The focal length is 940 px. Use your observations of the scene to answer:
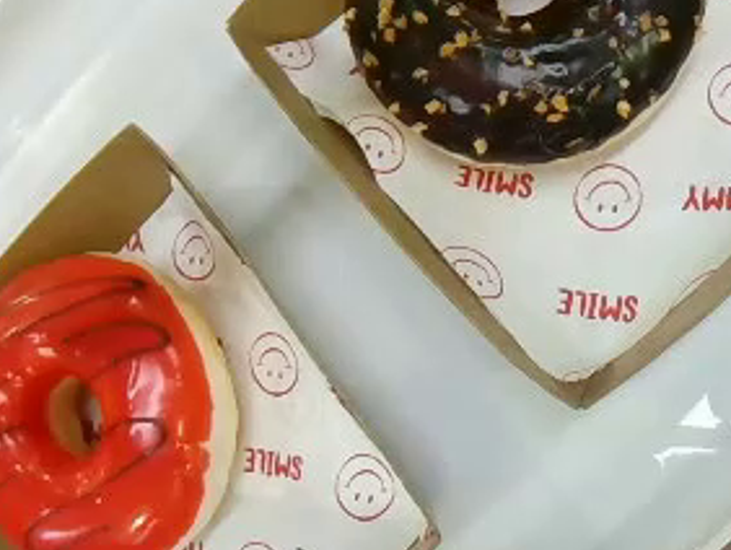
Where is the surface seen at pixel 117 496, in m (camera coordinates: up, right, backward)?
(-0.060, -0.068, -0.245)

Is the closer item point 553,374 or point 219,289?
point 553,374

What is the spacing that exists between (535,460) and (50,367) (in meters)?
0.133

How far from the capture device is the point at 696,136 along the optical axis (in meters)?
0.224

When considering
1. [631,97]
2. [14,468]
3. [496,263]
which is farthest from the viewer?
[14,468]

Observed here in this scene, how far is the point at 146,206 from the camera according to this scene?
277mm

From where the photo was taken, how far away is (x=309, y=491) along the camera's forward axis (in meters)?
0.258

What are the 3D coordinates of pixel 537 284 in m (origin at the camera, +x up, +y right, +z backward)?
(-0.002, 0.042, -0.229)

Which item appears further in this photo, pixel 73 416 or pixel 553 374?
pixel 73 416

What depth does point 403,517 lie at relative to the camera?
9.76 inches

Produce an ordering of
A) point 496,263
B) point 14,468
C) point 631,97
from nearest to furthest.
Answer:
1. point 631,97
2. point 496,263
3. point 14,468

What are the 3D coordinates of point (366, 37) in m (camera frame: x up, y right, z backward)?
(0.058, 0.000, -0.224)

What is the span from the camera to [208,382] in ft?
0.806

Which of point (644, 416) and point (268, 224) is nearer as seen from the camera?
point (644, 416)

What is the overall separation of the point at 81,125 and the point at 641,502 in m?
0.208

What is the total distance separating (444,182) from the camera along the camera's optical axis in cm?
23.4

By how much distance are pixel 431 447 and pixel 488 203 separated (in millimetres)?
67

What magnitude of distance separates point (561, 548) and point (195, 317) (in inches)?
4.49

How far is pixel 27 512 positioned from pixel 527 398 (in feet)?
0.471

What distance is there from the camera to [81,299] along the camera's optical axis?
0.252 metres

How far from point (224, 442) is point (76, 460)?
1.67 inches

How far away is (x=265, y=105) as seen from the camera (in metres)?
0.275

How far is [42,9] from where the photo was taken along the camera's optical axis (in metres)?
0.311
